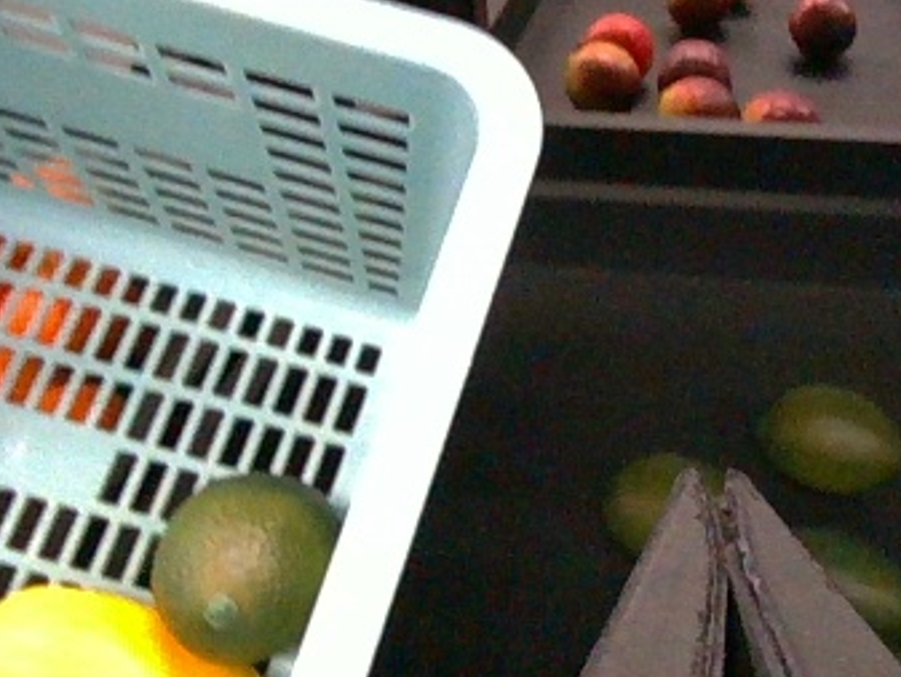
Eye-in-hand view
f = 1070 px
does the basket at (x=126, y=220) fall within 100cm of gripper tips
Yep

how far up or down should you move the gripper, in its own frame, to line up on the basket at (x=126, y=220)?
Down by 15.5cm

